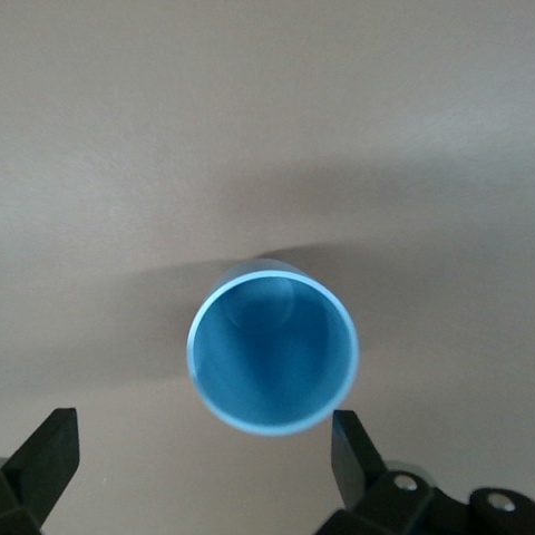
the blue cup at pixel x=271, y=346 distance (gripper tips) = 119 millimeters
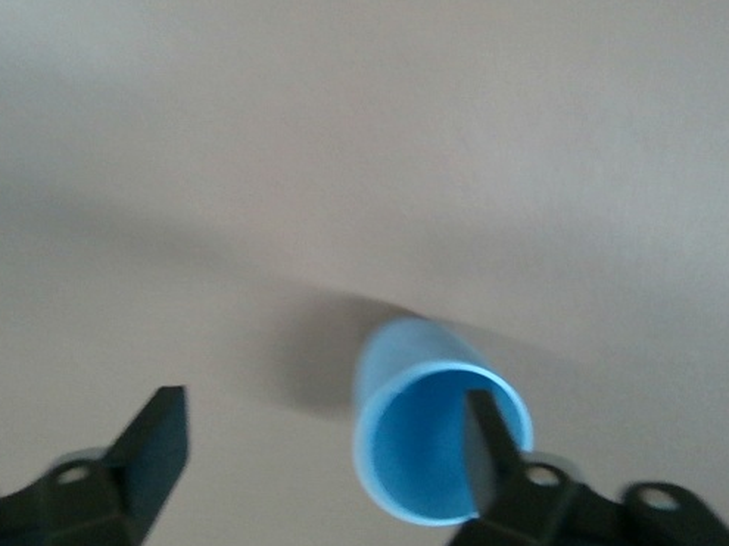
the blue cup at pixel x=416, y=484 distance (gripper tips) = 134 millimeters
